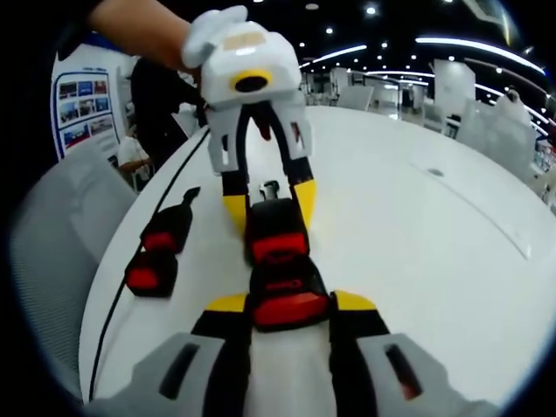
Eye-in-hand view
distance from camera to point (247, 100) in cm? 12.6cm.
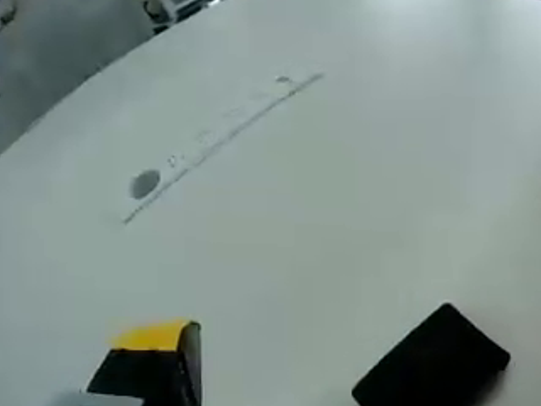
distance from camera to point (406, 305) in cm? 20.9cm.
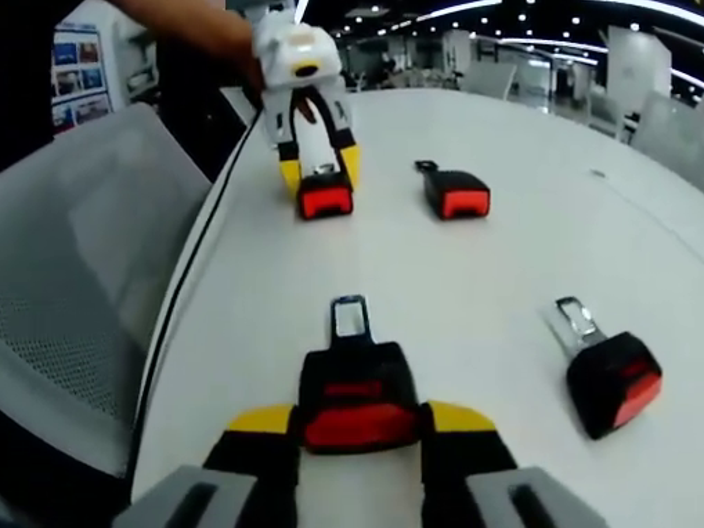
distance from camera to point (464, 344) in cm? 14.8cm.
